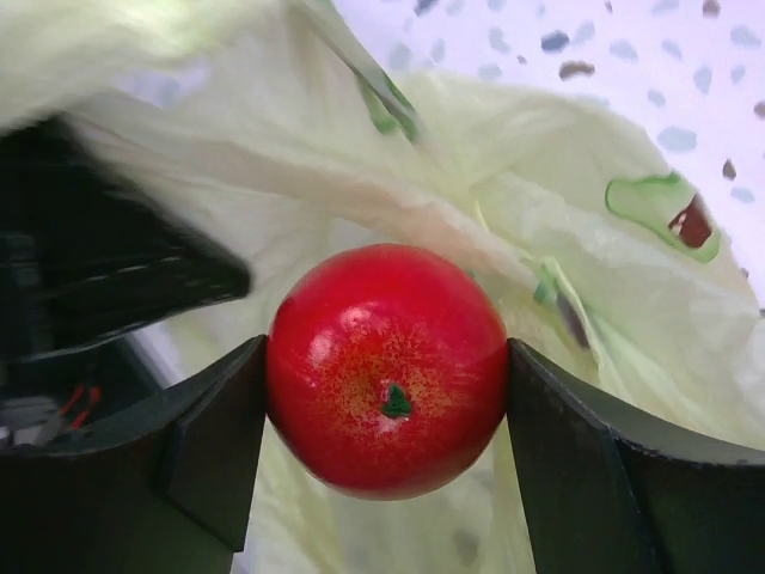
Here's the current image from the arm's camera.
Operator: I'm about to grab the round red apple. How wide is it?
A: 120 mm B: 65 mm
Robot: B
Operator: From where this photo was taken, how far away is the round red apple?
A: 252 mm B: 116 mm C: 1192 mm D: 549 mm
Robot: B
